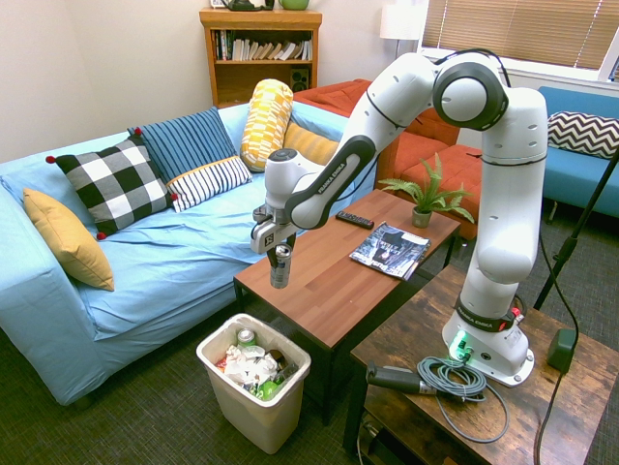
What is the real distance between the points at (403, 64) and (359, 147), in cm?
16.5
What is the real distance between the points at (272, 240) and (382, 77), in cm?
48.0
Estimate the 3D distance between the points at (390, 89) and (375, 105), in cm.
4.2
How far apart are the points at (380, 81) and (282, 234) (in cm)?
46.7
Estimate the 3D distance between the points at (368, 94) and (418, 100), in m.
0.10
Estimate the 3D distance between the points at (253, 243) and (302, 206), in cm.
21.5
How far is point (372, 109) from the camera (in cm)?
74.3
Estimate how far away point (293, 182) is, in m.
0.92
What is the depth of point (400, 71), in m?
0.70
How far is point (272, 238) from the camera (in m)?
1.00
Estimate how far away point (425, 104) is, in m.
0.73
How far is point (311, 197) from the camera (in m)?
0.82
